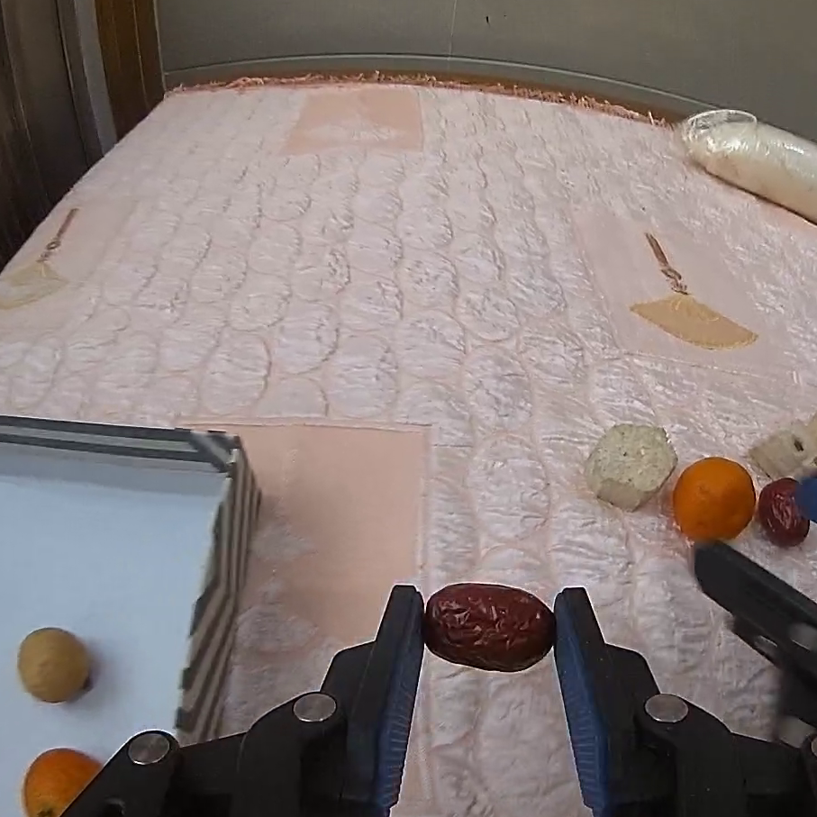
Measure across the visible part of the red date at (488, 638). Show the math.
Real size ≈ 1.9 cm
Opposite edges: (485, 671), (493, 585)
Apparent size = √((493 - 485)² + (671 - 585)²) = 86 px
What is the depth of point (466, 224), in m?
0.290
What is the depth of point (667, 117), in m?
0.470
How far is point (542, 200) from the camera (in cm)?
32.1
